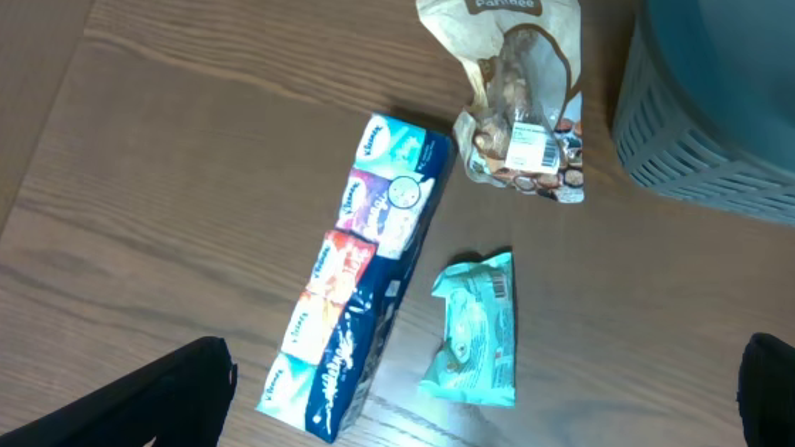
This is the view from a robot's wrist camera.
The long blue multipack length (inches)? I'd say 10.2 inches.
Looking at the picture, what's the actual width of the long blue multipack (inches)? Maybe 3.2 inches.
Please give distance of the long blue multipack at pixel <341, 322> from the crinkled pale wrapper at pixel <470, 33>. Answer in inches. ~10.6 inches
Along the viewing direction, how far away is the crinkled pale wrapper at pixel <470, 33> (inches)? I'd say 16.0 inches.
